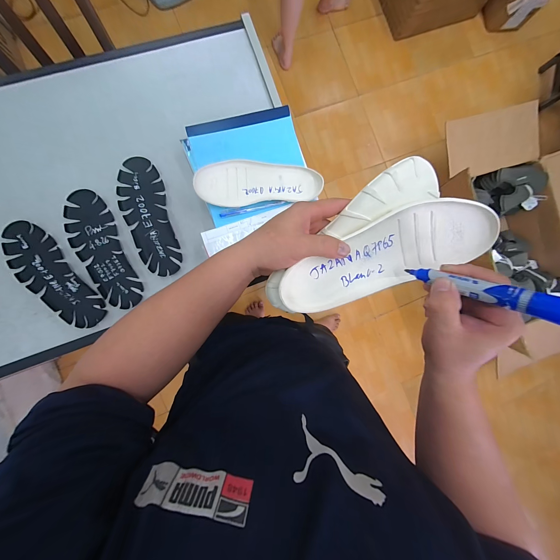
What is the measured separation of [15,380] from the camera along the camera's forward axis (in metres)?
0.87

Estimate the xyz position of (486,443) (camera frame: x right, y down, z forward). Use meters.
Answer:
(0.220, 0.175, 0.258)

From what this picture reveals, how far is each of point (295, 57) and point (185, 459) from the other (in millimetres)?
1748

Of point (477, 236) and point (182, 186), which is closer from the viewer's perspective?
point (477, 236)

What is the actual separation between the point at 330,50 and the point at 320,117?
0.38 metres

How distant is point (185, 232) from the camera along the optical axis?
505 millimetres

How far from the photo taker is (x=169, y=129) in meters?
0.51

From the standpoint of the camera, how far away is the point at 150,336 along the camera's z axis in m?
0.24

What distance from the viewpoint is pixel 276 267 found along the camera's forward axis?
26.1cm

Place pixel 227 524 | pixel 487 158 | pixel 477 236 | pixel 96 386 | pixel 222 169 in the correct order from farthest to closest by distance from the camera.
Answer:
pixel 487 158 → pixel 222 169 → pixel 477 236 → pixel 96 386 → pixel 227 524

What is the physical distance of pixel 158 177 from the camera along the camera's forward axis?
0.51 metres

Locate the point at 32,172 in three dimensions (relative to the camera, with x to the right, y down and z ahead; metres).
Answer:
(-0.502, -0.218, 0.489)

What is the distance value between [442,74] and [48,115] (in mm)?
1725

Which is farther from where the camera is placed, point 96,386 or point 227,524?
point 96,386

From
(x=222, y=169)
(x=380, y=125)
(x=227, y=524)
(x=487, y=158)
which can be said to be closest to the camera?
(x=227, y=524)

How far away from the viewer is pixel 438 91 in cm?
131.7

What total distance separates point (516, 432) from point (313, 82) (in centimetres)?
236.7

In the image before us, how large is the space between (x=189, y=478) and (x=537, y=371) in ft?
6.43

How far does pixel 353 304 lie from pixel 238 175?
3.452 ft

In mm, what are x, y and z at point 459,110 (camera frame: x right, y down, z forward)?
(1045, -985, 1404)

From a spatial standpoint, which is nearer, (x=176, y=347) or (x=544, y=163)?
(x=176, y=347)

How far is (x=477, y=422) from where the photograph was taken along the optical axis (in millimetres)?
258

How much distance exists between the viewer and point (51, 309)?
456 mm
